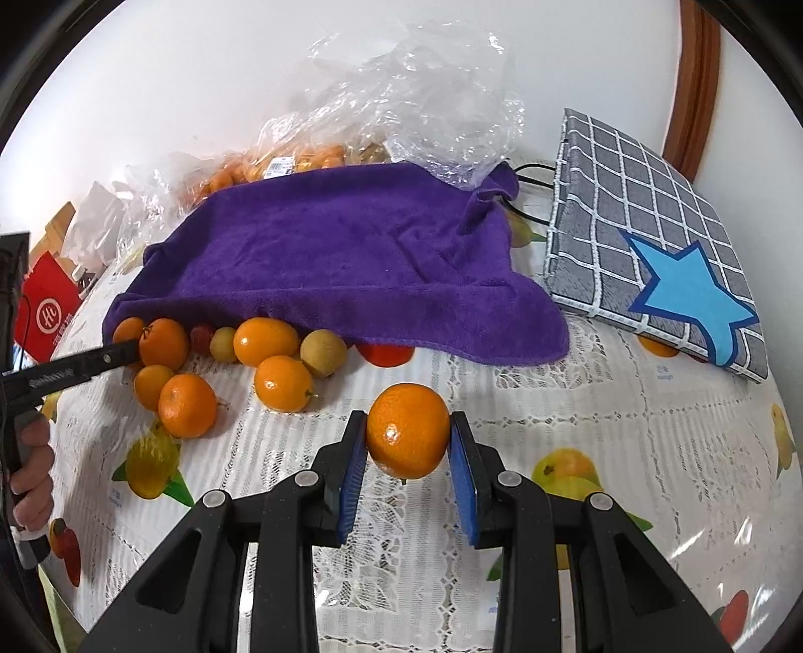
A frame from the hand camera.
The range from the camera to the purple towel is 9 inches.
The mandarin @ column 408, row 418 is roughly 1 inch across.
